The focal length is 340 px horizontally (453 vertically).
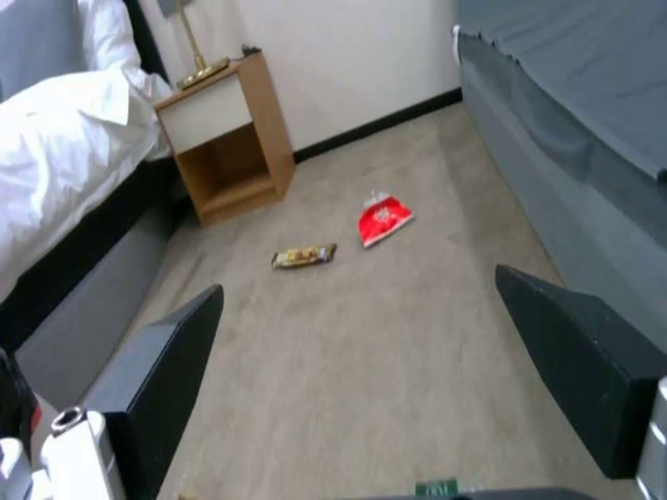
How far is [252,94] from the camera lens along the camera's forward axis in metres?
1.363

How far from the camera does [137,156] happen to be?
1244 mm

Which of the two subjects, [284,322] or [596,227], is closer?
[596,227]

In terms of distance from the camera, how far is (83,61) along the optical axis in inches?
52.69

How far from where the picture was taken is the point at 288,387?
0.717 meters

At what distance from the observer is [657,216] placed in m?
0.302

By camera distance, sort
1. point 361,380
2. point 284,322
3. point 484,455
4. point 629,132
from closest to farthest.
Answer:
point 629,132, point 484,455, point 361,380, point 284,322

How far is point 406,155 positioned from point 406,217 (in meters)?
0.401

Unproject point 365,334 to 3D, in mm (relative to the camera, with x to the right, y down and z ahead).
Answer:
(69, 144, 745)

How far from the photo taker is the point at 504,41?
72.7 centimetres

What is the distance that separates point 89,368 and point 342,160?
42.44 inches

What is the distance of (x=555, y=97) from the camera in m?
0.469

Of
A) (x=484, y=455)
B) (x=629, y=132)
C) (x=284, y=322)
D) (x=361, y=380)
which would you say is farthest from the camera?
(x=284, y=322)

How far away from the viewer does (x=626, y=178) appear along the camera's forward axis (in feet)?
1.106

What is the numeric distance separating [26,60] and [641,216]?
1781mm

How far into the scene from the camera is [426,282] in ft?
2.595

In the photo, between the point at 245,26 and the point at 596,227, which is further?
the point at 245,26

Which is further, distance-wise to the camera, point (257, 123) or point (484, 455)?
point (257, 123)

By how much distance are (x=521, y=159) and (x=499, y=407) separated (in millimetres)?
345

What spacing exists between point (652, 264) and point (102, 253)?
1333 millimetres

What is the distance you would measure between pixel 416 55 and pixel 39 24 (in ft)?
4.820

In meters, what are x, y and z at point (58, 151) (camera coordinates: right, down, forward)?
(-0.793, -0.205, 0.980)

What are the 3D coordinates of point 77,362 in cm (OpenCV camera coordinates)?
(-72.1, 24.7, 95.7)
